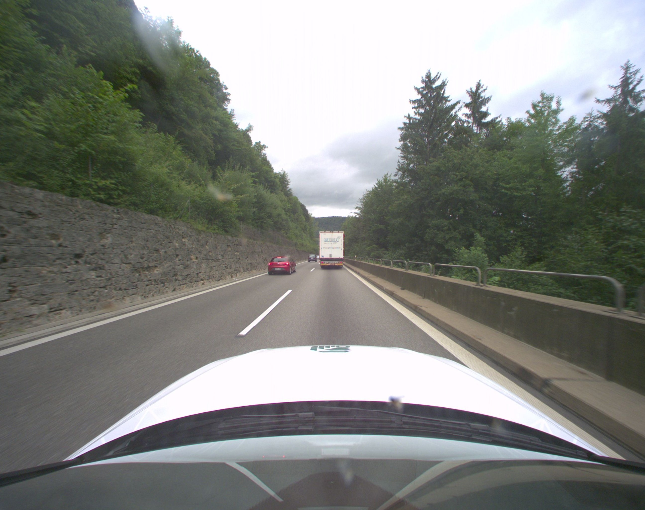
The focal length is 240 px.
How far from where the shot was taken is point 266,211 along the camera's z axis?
29.8 m

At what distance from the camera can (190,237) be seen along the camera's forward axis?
39.2 feet

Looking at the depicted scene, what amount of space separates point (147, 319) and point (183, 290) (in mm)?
4637

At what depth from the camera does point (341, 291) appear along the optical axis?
10.00 m

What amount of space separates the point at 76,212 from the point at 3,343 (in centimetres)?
372

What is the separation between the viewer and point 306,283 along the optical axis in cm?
1312

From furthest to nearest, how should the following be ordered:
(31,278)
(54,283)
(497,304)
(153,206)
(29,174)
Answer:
1. (153,206)
2. (29,174)
3. (54,283)
4. (31,278)
5. (497,304)

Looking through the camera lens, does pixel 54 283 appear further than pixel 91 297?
No

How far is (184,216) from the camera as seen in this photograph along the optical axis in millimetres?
12244

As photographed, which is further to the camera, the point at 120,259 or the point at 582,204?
the point at 582,204

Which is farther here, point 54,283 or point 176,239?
point 176,239

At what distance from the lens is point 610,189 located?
36.9ft

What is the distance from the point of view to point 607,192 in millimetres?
11247

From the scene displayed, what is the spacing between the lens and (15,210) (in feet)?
17.5

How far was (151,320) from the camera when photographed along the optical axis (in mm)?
5755

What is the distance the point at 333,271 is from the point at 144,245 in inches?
612

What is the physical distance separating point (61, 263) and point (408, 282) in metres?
10.3

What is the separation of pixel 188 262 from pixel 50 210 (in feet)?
17.9

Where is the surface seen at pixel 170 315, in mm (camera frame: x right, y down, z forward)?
(-4088, 1580, 6289)

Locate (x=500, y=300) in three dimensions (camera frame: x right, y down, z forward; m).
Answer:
(3.10, 0.83, 4.31)

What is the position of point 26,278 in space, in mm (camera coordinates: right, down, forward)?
(-6408, 518, 5141)

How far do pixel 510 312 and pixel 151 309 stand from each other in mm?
8625

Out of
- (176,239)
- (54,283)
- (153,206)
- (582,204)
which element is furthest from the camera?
(582,204)
